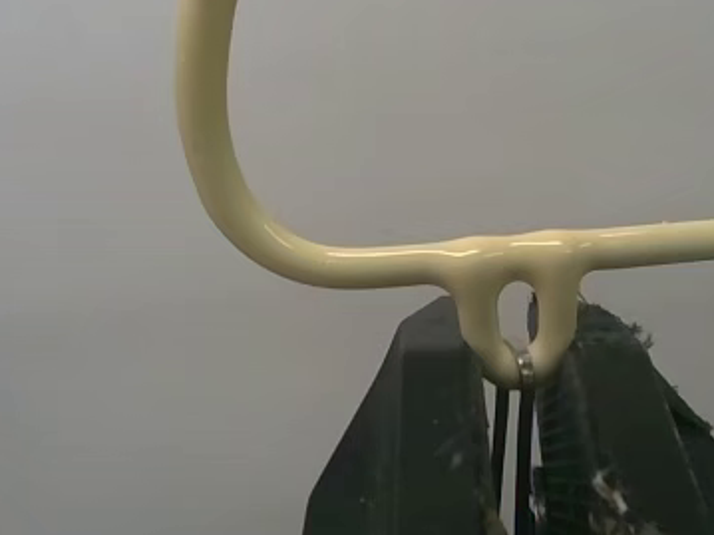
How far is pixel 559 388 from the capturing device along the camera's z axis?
0.251 ft

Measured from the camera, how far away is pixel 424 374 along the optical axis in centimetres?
7.7

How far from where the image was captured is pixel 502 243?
0.085 metres

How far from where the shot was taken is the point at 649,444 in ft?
0.218

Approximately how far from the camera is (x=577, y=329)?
0.080 metres

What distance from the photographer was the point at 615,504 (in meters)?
0.062

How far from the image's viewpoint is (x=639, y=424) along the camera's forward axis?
6.9cm

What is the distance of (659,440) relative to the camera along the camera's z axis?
0.067 meters

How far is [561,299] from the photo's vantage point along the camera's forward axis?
0.081 metres
